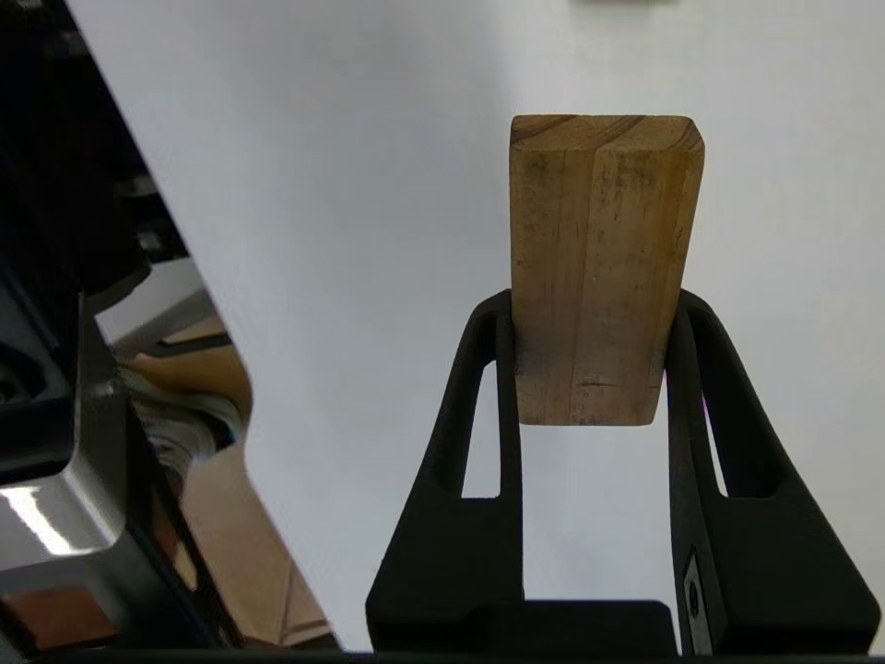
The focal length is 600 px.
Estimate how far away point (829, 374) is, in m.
0.33
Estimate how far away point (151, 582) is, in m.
0.33
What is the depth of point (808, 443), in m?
0.35
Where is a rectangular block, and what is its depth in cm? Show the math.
Location: (600, 267)
Edges: (511, 270), (683, 270)
Size in the image = 683 - 511 = 172 px
Actual size ≈ 3.2 cm
Depth = focal length · actual size / size in the image = 600 · 3.2 / 172 = 11.2 cm
